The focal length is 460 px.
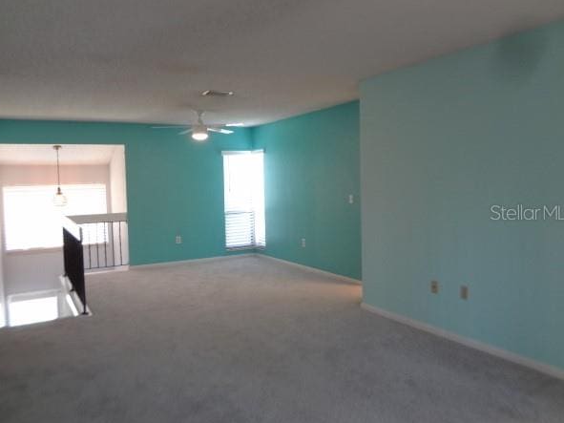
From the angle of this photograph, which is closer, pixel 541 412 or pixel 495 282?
pixel 541 412

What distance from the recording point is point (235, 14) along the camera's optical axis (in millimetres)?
2720

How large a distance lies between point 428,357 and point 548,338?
83 centimetres

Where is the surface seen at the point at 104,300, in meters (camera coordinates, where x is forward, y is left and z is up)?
(5.49, 2.14, -1.07)

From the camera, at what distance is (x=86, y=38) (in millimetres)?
3063

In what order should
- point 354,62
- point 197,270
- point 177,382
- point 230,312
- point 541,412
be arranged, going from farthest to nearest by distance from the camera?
point 197,270, point 230,312, point 354,62, point 177,382, point 541,412

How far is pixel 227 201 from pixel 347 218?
2.76 metres

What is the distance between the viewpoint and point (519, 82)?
3315 mm

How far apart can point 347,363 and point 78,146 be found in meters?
6.10

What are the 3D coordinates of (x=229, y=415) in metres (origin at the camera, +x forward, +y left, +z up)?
(2.74, 0.31, -1.22)

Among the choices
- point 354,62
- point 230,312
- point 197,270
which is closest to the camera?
point 354,62

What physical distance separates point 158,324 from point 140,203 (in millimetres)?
3231

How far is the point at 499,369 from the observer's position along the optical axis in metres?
3.32

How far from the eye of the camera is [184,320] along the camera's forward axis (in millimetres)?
4644

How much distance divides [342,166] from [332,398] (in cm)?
367

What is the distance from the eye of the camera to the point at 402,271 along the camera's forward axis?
439 cm

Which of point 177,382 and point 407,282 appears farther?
point 407,282

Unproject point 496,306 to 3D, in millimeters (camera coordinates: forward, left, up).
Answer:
(3549, -1650, -726)

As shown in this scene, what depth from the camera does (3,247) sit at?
26.7 feet

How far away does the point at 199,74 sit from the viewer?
419 centimetres

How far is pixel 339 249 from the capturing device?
6262mm

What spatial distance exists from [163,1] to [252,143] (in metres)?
5.71

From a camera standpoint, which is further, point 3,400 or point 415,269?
point 415,269
